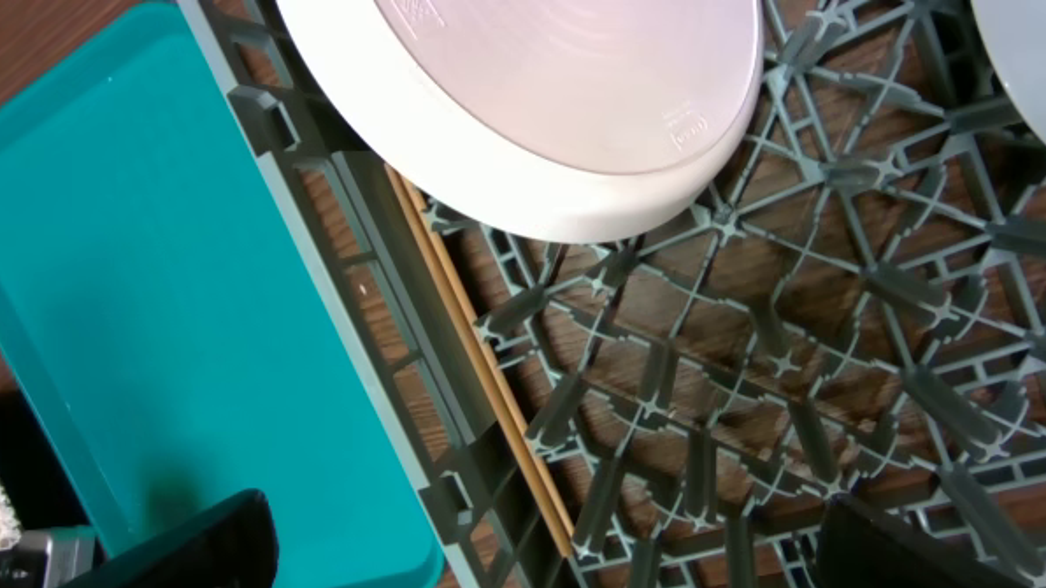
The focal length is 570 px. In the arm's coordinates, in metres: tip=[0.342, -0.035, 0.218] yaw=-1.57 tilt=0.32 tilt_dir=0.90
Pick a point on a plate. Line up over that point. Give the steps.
Plate: pixel (513, 106)
Where the gripper would land: (650, 286)
Offset right in the image ≈ -0.031 m
Offset up in the image ≈ 0.076 m
Image right, in the arm's axes = (cos(yaw), sin(yaw)) = (cos(-1.57), sin(-1.57)) = (0.001, -1.000)
Image up, in the arm's axes = (-sin(yaw), cos(yaw)) = (1.000, 0.001)
Move = offset right * image right + offset up * image up = -0.031 * (0.001, -1.000) + 0.076 * (1.000, 0.001) = (0.076, 0.031) m
New position = tip + move = (0.342, -0.035) + (0.076, 0.031) = (0.418, -0.004) m
Length of the move = sqrt(0.076^2 + 0.031^2) = 0.082 m
Already lined up (within 0.02 m)? 0.082 >= 0.02, so no
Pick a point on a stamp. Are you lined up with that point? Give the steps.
Stamp: pixel (685, 121)
Where the gripper would land: (650, 286)
Offset right in the image ≈ 0.016 m
Offset up in the image ≈ 0.074 m
Image right, in the arm's axes = (cos(yaw), sin(yaw)) = (cos(-1.57), sin(-1.57)) = (0.001, -1.000)
Image up, in the arm's axes = (-sin(yaw), cos(yaw)) = (1.000, 0.001)
Move = offset right * image right + offset up * image up = 0.016 * (0.001, -1.000) + 0.074 * (1.000, 0.001) = (0.074, -0.016) m
New position = tip + move = (0.342, -0.035) + (0.074, -0.016) = (0.416, -0.051) m
Length of the move = sqrt(0.074^2 + (-0.016)^2) = 0.076 m
Lined up (within 0.02 m)? 0.076 >= 0.02, so no
